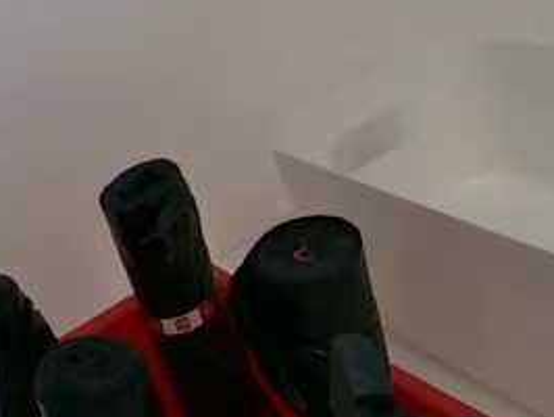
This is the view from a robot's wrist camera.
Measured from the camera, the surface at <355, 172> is 59.3 centimetres away.
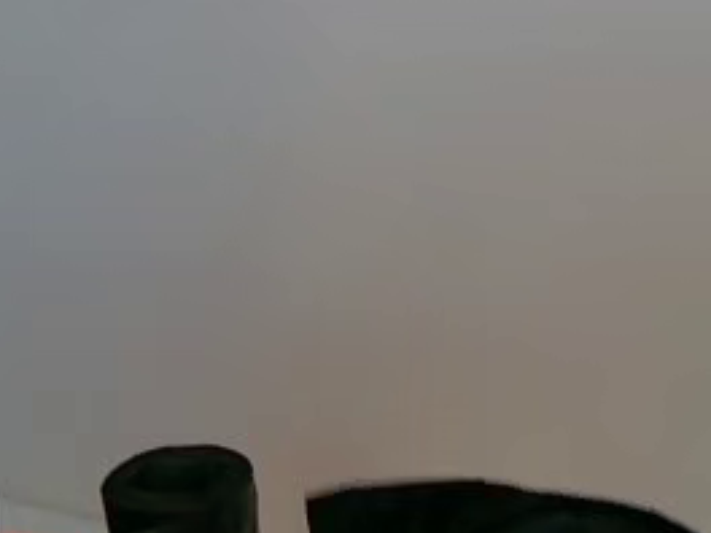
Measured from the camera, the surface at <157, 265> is 52.0 centimetres away.
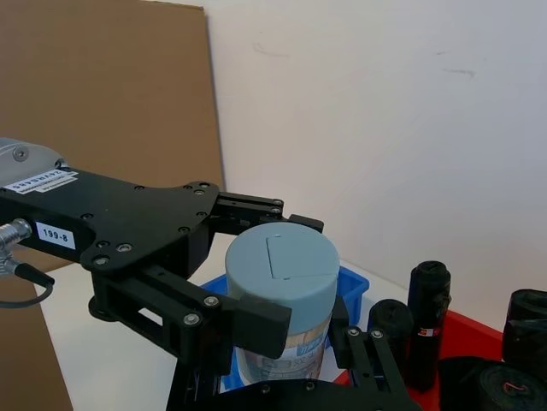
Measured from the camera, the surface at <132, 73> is 69.8 centimetres away.
